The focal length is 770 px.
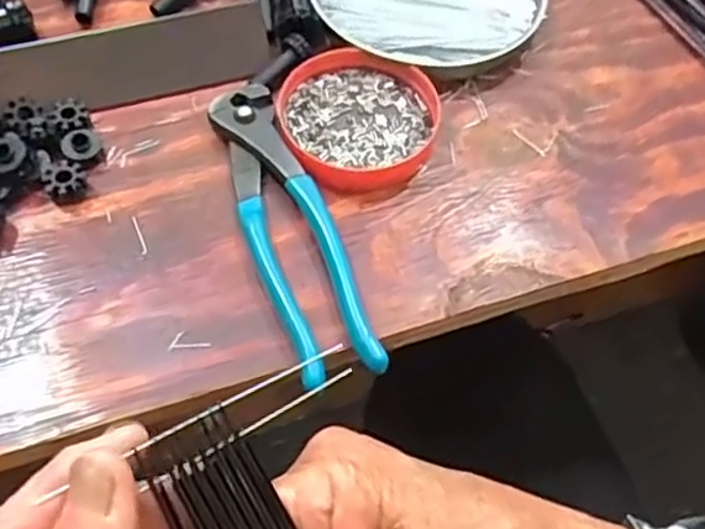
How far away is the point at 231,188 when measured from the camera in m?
0.372

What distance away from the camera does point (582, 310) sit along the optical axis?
47.58 inches

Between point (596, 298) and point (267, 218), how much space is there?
3.060 ft

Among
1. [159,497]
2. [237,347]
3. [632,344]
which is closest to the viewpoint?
[159,497]

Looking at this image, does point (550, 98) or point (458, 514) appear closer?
point (458, 514)

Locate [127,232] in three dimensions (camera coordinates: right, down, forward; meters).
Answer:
(-0.106, -0.015, 0.361)

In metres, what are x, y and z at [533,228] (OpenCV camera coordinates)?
(0.088, -0.018, 0.375)

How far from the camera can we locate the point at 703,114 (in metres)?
0.414

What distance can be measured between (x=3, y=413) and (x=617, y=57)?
367mm

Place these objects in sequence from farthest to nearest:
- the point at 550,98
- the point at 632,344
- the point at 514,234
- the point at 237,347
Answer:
the point at 632,344 > the point at 550,98 > the point at 514,234 > the point at 237,347

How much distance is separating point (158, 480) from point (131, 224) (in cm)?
17.0

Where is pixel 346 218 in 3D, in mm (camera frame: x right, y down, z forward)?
(-3, -22, 367)

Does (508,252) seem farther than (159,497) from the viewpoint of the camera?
Yes

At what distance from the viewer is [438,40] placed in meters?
0.425

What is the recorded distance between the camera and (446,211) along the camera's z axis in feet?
1.233

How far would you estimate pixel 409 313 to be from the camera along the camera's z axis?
0.343 meters

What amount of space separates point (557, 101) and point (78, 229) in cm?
25.7

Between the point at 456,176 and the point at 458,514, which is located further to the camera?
the point at 456,176

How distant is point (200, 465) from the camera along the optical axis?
0.747 feet

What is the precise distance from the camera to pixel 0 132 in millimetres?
370

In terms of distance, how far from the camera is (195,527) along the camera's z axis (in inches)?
8.99

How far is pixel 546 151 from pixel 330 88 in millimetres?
117

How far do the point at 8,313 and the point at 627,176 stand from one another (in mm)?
304
